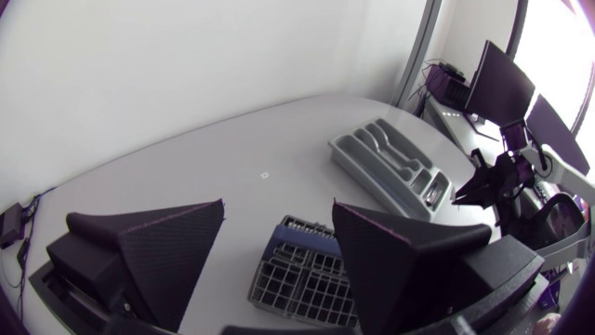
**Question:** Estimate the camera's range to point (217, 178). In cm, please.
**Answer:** 50.3 centimetres

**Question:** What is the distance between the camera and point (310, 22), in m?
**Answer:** 0.628 metres

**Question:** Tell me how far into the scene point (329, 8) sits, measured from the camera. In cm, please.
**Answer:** 62.5 centimetres

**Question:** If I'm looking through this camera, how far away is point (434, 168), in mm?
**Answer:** 562 millimetres

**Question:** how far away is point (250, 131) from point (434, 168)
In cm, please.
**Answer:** 60.7 centimetres

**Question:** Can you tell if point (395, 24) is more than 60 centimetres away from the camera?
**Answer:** Yes

